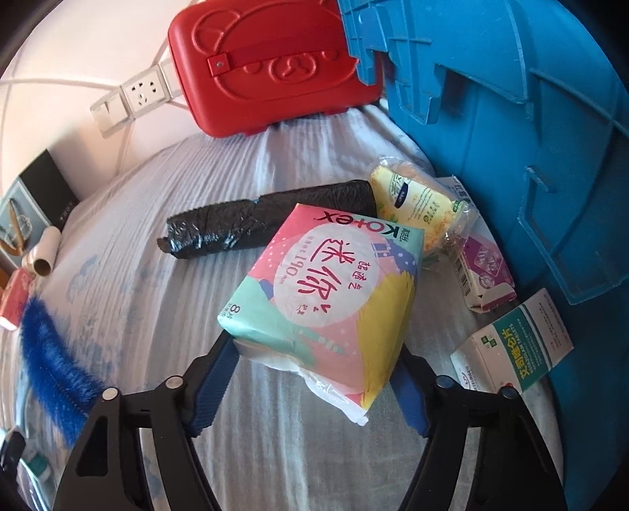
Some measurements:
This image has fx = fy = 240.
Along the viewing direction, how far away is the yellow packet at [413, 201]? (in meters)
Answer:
0.137 metres
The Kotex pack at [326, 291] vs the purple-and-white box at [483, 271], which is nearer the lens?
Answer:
The Kotex pack
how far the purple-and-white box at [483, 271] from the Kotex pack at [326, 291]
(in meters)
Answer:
0.097 metres
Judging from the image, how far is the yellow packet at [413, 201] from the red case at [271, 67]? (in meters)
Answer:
0.258 metres
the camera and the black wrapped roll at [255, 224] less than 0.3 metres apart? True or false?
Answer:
True
